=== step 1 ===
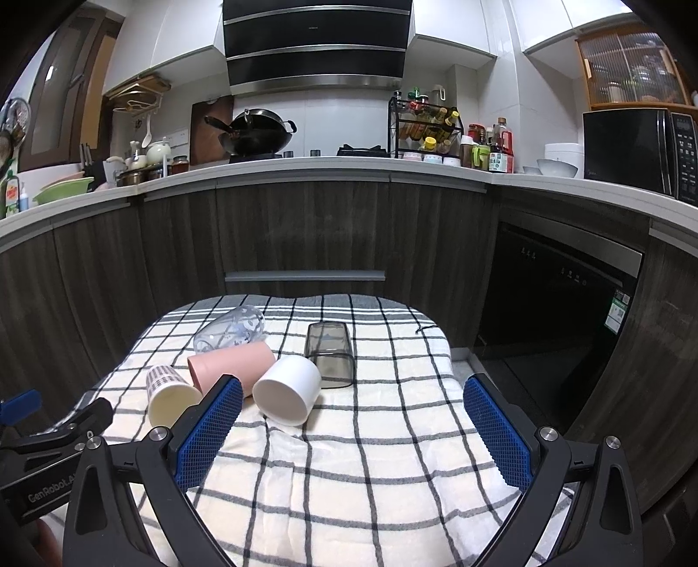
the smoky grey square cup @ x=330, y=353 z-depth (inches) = 16.4
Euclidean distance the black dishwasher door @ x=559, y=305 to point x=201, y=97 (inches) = 74.8
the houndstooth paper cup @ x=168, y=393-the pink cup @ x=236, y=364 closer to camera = houndstooth paper cup
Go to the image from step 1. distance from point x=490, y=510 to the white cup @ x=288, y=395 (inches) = 9.4
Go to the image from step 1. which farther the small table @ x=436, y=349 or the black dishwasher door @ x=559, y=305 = black dishwasher door
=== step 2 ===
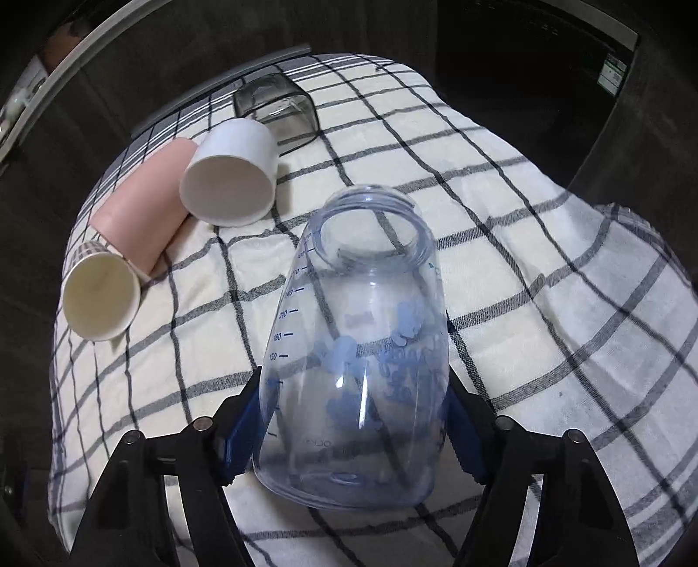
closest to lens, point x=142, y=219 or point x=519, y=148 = point x=142, y=219
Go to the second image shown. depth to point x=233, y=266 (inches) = 6.8
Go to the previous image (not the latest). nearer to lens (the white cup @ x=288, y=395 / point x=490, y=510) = point x=490, y=510
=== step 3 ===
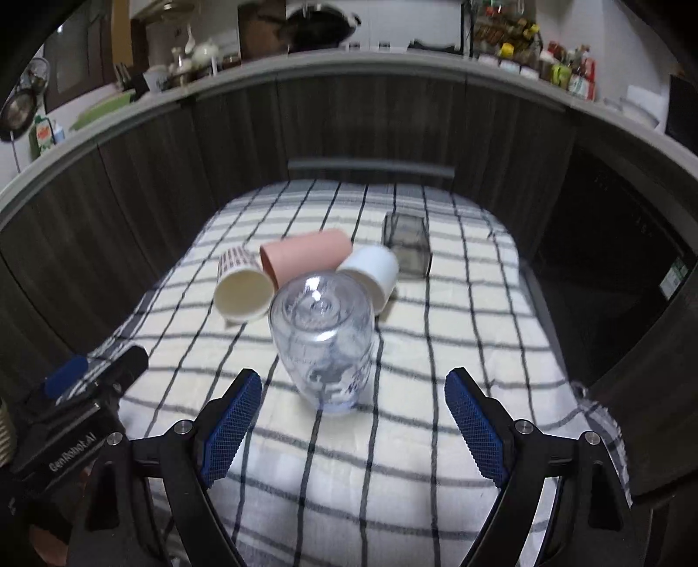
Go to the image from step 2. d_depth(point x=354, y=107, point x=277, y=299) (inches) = 2.8
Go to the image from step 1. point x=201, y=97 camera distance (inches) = 40.4
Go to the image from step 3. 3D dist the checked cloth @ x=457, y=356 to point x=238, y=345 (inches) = 9.8
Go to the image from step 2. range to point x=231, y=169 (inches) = 5.5
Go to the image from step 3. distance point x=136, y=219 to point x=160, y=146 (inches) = 10.8
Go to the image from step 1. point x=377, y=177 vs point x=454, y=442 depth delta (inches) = 21.8
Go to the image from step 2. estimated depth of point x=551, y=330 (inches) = 5.1
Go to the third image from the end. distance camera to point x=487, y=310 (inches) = 37.7
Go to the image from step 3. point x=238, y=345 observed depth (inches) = 11.5
